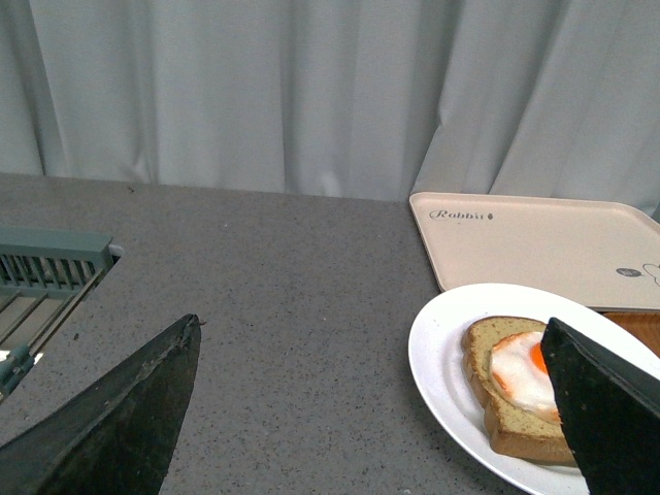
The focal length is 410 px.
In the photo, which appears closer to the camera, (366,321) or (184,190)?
(366,321)

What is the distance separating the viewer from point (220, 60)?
56.8cm

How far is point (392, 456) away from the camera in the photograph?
307 millimetres

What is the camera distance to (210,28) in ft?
1.793

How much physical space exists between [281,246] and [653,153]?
0.594 m

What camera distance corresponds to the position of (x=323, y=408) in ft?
1.110

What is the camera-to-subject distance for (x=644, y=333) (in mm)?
433

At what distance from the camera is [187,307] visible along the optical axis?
43.4cm

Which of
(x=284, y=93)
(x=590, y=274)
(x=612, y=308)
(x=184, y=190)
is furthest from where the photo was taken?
(x=184, y=190)

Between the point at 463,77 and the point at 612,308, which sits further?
the point at 463,77

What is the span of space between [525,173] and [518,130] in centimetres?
8.4

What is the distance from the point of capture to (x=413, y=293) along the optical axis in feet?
1.565

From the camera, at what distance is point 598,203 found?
2.246 feet

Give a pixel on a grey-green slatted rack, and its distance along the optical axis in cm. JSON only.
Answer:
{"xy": [46, 263], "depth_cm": 51.4}

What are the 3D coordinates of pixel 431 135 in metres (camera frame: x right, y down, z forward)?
(0.154, -0.178, 0.622)

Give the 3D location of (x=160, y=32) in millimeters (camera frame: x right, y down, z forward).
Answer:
(-229, -298, 550)

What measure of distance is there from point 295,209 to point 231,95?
0.190 meters

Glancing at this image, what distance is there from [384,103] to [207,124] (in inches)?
10.42
